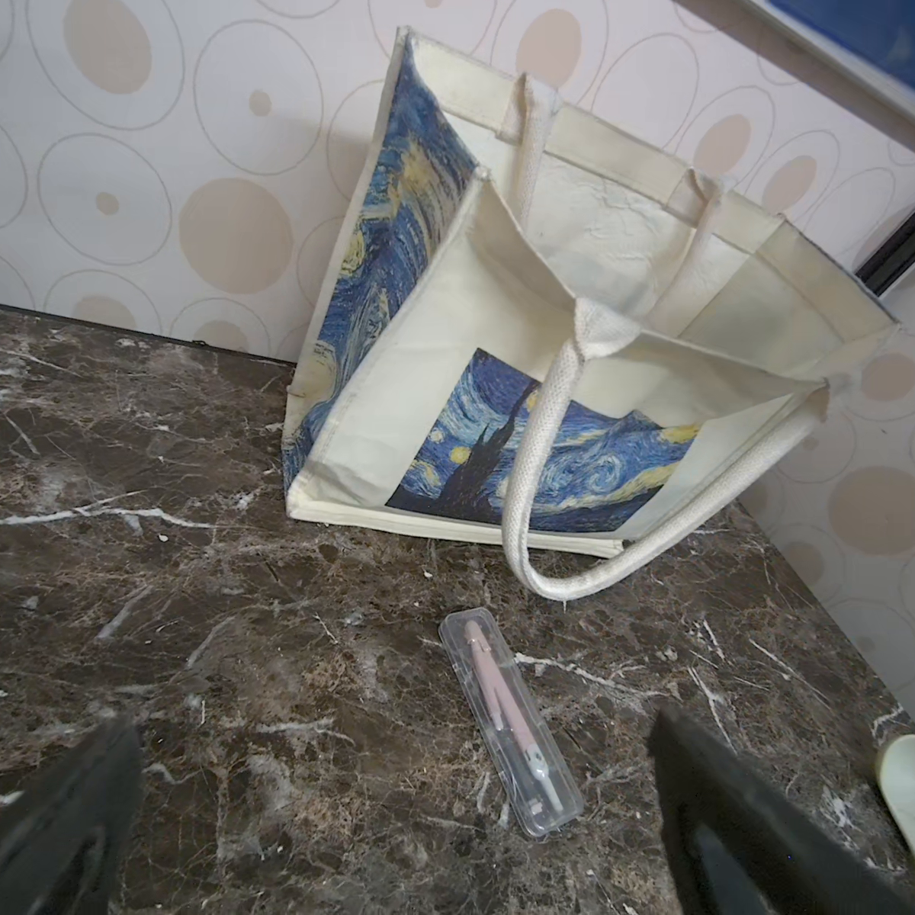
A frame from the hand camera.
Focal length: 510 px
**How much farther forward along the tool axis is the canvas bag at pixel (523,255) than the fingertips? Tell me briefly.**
18.1cm in the pointing direction.

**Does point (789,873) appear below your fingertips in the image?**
Yes.

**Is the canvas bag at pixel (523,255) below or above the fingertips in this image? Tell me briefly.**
The canvas bag at pixel (523,255) appears above the fingertips in the image.

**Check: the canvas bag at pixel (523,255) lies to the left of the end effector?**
no

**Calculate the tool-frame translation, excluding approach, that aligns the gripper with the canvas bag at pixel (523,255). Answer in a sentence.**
You'd move 5.9cm to the right and 5.9cm up.

